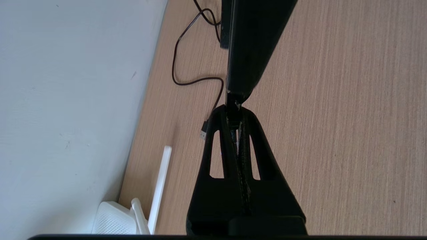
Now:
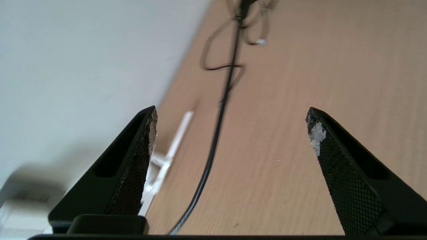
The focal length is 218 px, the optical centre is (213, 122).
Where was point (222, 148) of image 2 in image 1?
hidden
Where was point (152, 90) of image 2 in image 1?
[120, 123]
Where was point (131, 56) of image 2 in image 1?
[82, 92]
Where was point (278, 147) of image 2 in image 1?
hidden
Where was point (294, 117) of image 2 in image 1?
[295, 146]
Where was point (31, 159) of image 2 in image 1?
out of view
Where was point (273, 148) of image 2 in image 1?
hidden
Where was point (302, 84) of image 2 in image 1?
[298, 99]
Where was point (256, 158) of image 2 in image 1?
hidden
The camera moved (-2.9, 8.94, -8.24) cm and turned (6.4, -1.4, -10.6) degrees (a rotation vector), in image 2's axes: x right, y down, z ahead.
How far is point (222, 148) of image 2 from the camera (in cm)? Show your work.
Match in image 1: hidden, so can't triangulate
Depth by eye ≈ 40.1 cm
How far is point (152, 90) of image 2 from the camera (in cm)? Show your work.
Match in image 1: (120, 123)
Lens distortion: small
Corrected for the turn = (120, 123) rotated by (-6.4, 1.4, 10.6) degrees = (125, 131)
Shift in y = 131 − 90 = 41 px
Pixels from centre = 131 − 122 = 9 px
Depth = (focal length × move down − pixels from centre × move ahead) / shift = (218 × 8.94 − 9 × (-8.24)) / 41 = (1948.92 − (-74.16)) / 41 = 2023.08 / 41 = 49.3 cm
